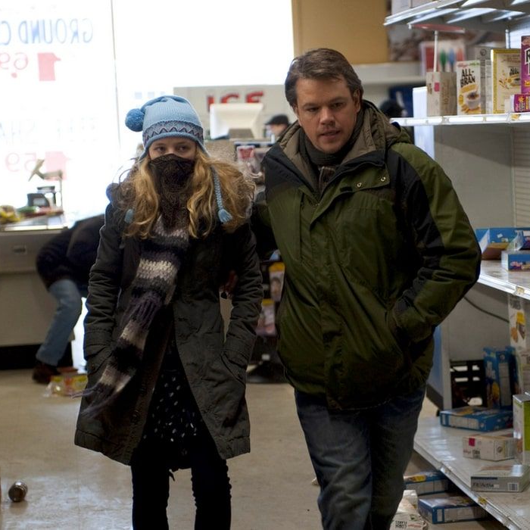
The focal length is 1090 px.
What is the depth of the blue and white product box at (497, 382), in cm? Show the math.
Edge pixels: (499, 348), (501, 408)
Real span ≈ 27.2 cm
Apparent span = √((501 − 499)² + (408 − 348)²) = 60 px
Depth = focal length × real span / apparent span = 1090 × 27.2 / 60 = 494.1 cm
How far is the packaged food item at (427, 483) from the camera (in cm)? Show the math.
Edge pixels: (404, 486), (449, 480)
Real span ≈ 18.6 cm
Apparent span = √((449 − 404)² + (486 − 480)²) = 45 px
Depth = focal length × real span / apparent span = 1090 × 18.6 / 45 = 450.5 cm
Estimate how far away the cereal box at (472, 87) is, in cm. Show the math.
Edge pixels: (469, 60), (471, 115)
Real span ≈ 22.6 cm
Apparent span = √((471 − 469)² + (115 − 60)²) = 55 px
Depth = focal length × real span / apparent span = 1090 × 22.6 / 55 = 447.9 cm
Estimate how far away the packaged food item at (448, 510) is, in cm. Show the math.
Edge pixels: (418, 511), (479, 506)
Real span ≈ 24.1 cm
Apparent span = √((479 − 418)² + (511 − 506)²) = 61 px
Depth = focal length × real span / apparent span = 1090 × 24.1 / 61 = 430.6 cm
